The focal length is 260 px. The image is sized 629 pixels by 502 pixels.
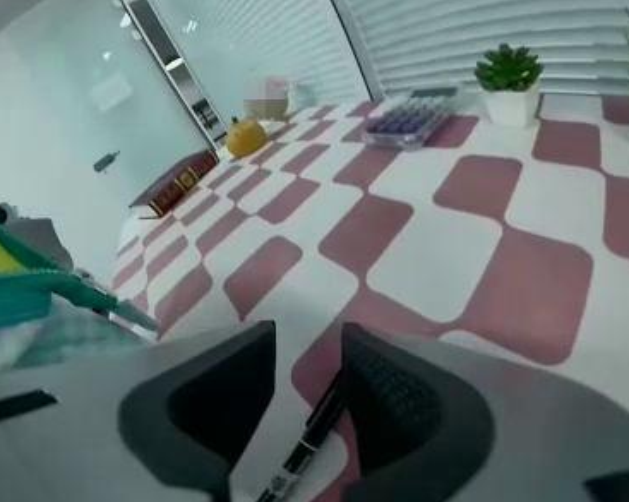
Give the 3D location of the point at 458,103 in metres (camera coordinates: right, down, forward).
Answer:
(0.194, -0.188, 0.281)

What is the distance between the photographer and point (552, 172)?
16.3 centimetres

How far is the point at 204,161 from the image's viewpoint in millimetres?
587

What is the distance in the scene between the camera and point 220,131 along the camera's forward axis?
2.086 metres

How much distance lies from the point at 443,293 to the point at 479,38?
0.373m

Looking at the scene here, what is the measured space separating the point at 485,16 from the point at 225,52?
2.791 feet

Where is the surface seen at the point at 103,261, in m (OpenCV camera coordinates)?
(-1.756, 0.153, 1.848)

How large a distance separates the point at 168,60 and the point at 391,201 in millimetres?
2333

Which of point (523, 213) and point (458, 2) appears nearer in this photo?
point (523, 213)

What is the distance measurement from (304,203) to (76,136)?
2.200 meters

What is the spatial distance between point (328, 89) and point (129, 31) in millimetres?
2072

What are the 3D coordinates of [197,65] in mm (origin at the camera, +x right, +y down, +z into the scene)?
(-563, -855, 966)

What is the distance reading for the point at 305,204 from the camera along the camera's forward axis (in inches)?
11.67

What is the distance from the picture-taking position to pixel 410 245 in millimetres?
192

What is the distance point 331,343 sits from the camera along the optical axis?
0.557 feet

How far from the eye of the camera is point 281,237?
10.77 inches

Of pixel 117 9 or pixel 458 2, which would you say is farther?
pixel 117 9

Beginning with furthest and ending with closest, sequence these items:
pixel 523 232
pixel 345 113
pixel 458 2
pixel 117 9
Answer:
pixel 117 9
pixel 345 113
pixel 458 2
pixel 523 232

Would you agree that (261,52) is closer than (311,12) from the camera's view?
No

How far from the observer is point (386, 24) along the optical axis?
332mm

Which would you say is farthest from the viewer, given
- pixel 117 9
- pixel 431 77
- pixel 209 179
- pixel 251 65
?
pixel 117 9

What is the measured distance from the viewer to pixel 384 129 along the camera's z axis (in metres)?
0.282

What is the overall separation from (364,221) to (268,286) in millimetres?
104
